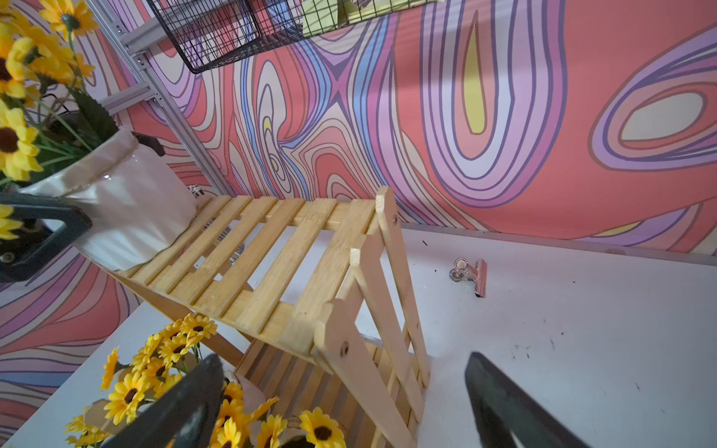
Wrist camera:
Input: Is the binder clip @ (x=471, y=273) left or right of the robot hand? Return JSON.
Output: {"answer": "right"}
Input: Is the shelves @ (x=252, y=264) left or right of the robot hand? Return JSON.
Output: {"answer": "left"}
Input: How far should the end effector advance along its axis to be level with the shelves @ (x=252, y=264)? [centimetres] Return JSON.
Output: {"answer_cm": 7.8}
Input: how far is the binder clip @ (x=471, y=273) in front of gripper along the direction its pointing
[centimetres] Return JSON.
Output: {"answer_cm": 27.6}
